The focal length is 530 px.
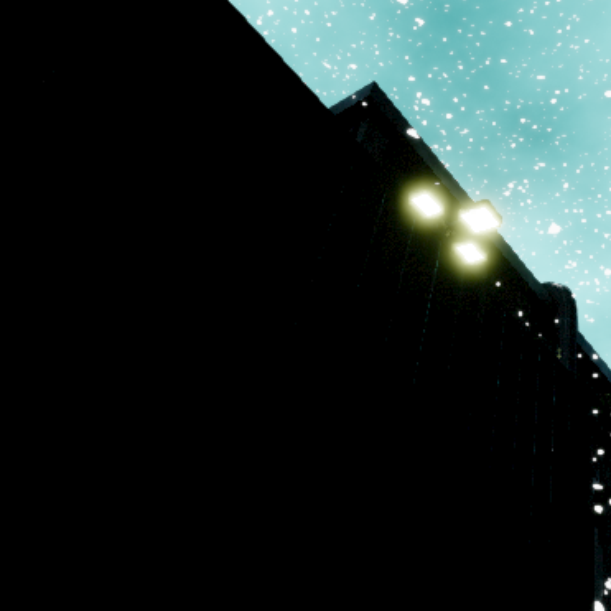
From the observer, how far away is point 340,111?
635 inches

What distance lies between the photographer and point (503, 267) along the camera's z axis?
2001cm

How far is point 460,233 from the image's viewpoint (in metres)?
19.1

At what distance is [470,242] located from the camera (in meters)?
11.5

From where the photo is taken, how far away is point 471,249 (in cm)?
1170

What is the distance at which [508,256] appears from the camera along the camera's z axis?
19.6 metres
